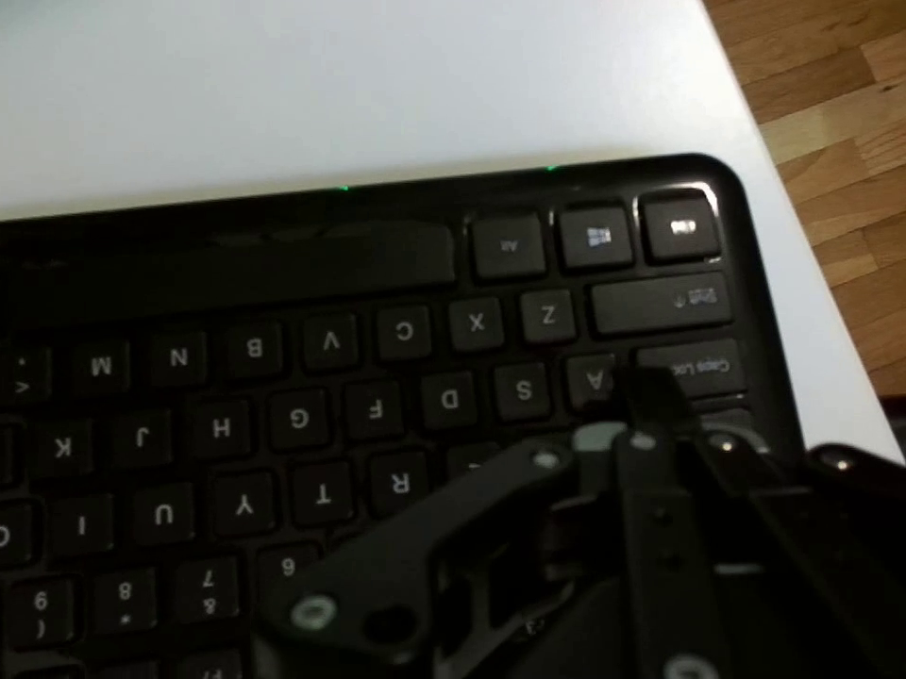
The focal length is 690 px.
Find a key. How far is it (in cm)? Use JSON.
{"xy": [207, 578], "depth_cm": 16.6}
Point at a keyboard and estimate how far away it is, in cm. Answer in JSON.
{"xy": [210, 375], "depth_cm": 17.5}
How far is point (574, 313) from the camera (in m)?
0.18
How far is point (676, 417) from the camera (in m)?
0.14
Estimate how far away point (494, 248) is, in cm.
18.5
